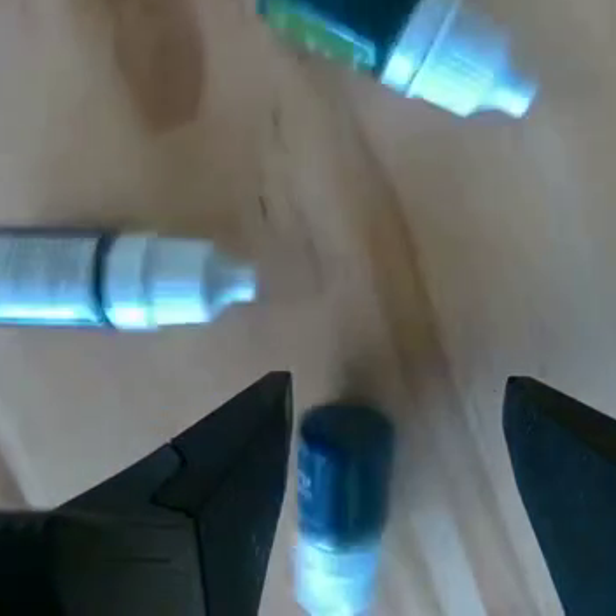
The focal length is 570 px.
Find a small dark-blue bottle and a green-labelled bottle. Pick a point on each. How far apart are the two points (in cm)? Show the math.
Small dark-blue bottle: at (343, 476), depth: about 10.9 cm
Green-labelled bottle: at (396, 35), depth: about 9.4 cm
Gap across the image: about 7.8 cm
Depth gap = 10.9 - 9.4 = 1.5 cm
Straight-line distance = sqrt(gap across the image^2 + depth gap^2) = sqrt(7.8^2 + 1.5^2) = 7.9 cm
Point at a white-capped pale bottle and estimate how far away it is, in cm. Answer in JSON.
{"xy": [109, 279], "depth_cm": 9.8}
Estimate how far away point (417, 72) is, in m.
0.098
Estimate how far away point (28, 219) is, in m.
0.114
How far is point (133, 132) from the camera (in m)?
0.110
